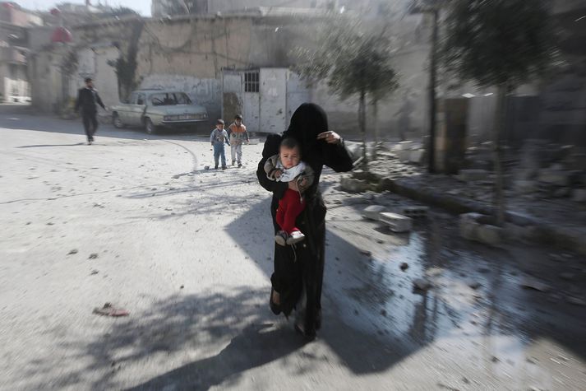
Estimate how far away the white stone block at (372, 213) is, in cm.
688.7
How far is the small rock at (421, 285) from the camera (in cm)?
437.1
